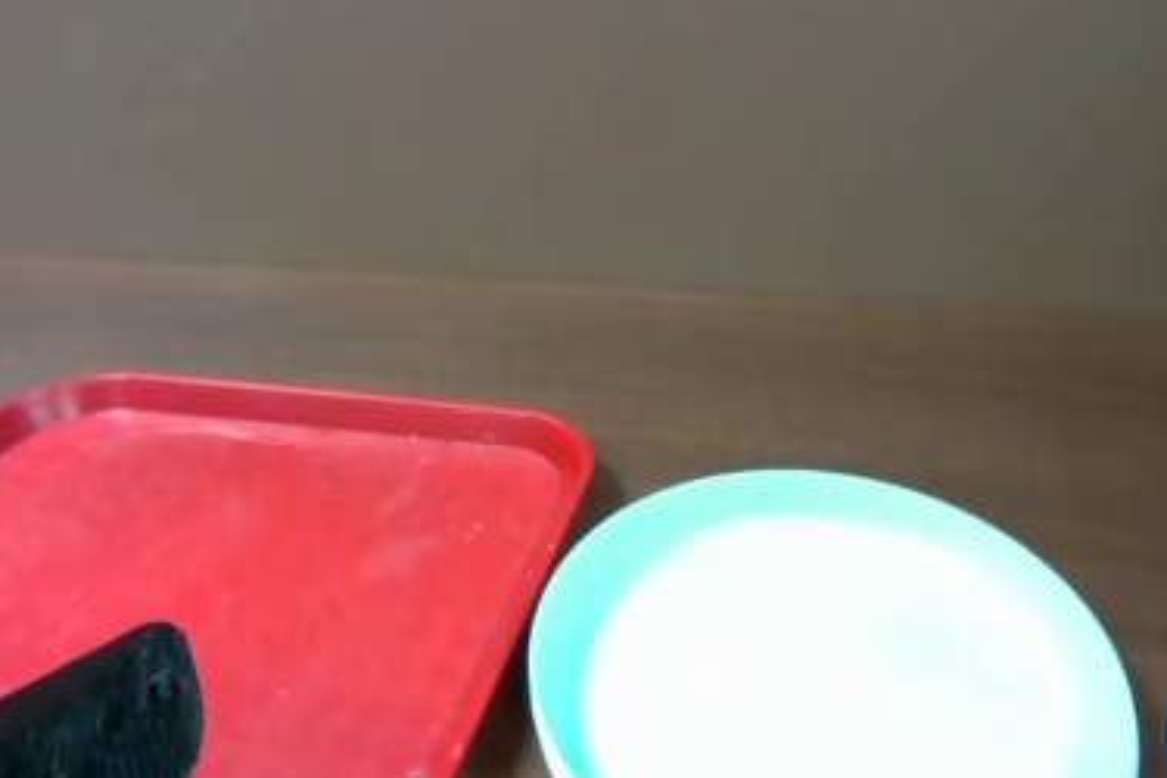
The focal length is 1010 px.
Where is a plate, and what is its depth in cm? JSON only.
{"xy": [829, 686], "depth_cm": 32.6}
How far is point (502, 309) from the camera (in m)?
0.61
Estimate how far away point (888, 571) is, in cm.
37.2
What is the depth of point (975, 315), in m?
0.59
